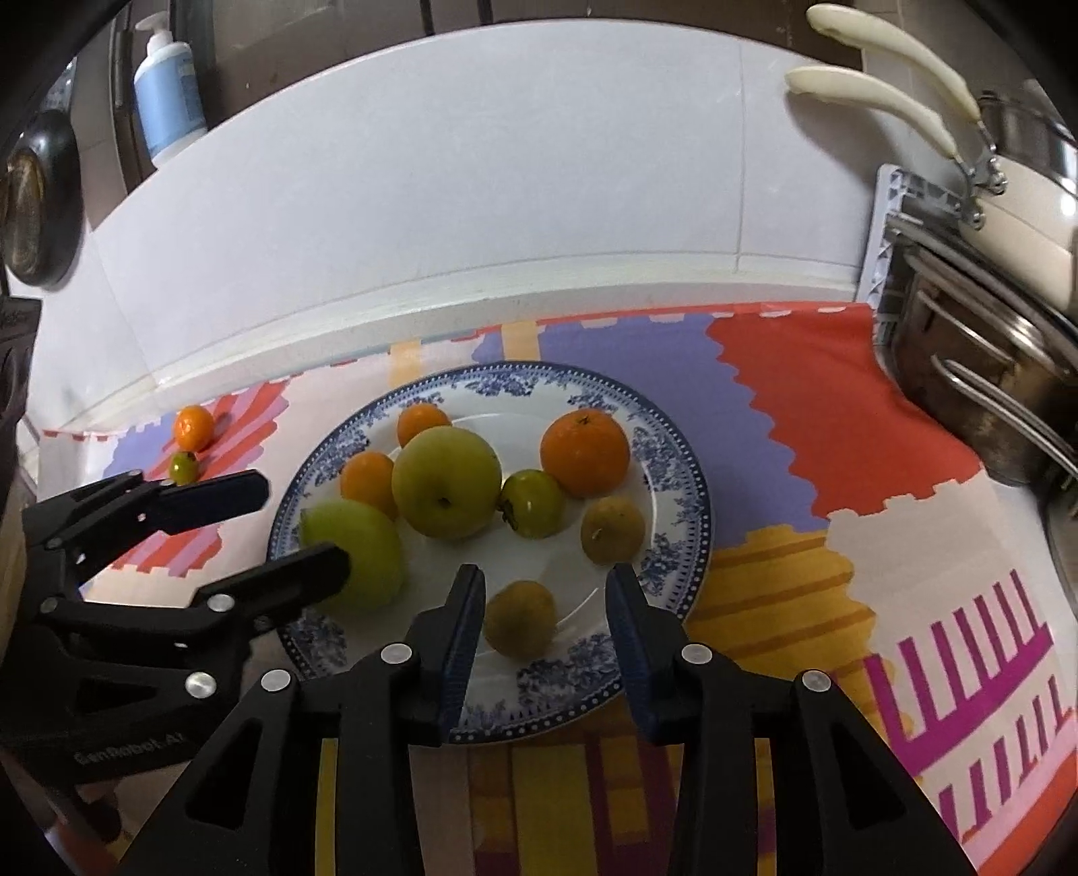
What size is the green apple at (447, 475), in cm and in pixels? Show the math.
Actual size ≈ 4.7 cm
Edge pixels: (432, 537), (459, 427)
Size in pixels = √((459 − 432)² + (537 − 427)²) = 113 px
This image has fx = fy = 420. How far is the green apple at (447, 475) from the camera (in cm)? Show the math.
Distance from the camera = focal length × actual size ÷ size in pixels = 420 × 4.7 ÷ 113 = 17.5 cm
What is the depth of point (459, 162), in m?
0.219
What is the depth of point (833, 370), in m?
0.250
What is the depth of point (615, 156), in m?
0.221
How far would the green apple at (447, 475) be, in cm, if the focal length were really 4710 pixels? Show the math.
Distance from the camera = focal length × actual size ÷ size in pixels = 4710 × 4.7 ÷ 113 = 195.9 cm
